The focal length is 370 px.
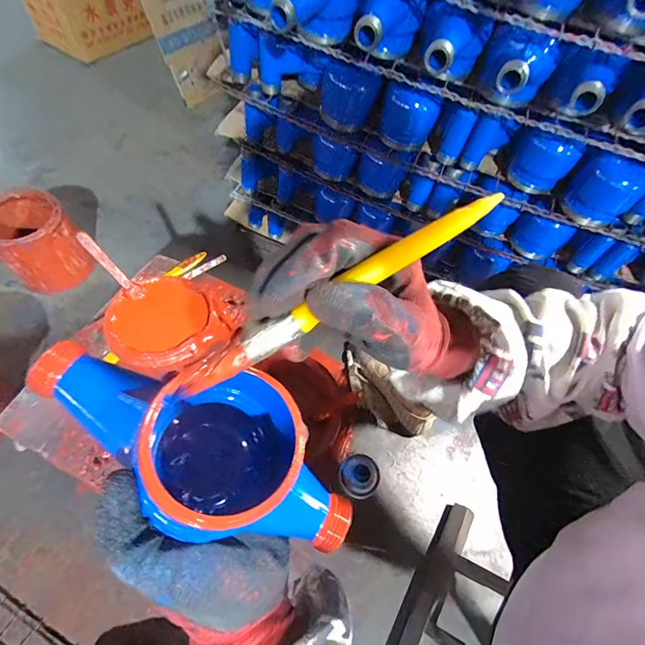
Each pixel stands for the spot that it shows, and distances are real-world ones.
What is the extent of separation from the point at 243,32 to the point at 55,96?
103.6 cm

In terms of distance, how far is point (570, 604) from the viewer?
0.754 feet

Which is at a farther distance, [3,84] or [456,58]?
[3,84]

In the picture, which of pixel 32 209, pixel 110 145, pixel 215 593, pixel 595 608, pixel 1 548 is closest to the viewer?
pixel 215 593

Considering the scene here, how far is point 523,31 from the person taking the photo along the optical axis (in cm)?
41.5

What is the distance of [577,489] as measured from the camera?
1.239 ft

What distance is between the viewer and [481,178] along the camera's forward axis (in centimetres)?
60.2

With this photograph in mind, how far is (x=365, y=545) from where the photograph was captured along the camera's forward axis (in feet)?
2.183

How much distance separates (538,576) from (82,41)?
1922 mm

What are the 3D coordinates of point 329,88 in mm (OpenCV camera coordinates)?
(11, -357, 559)

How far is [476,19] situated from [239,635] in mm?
598

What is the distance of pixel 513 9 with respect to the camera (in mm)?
419

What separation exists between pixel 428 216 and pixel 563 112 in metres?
0.236

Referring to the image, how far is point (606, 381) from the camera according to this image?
0.943ft

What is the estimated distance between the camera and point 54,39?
133.6 centimetres

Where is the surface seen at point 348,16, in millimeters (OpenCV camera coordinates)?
(34, -398, 477)

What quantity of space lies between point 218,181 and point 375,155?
679 millimetres

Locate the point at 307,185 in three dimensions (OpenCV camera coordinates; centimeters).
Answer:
(-2.9, -26.4, 70.8)

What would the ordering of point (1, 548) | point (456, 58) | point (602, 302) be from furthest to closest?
point (1, 548)
point (456, 58)
point (602, 302)

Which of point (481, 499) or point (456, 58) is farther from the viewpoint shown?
point (481, 499)

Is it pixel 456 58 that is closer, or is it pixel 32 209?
pixel 456 58

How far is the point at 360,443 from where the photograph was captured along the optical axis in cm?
75.4

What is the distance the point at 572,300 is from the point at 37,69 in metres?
1.763
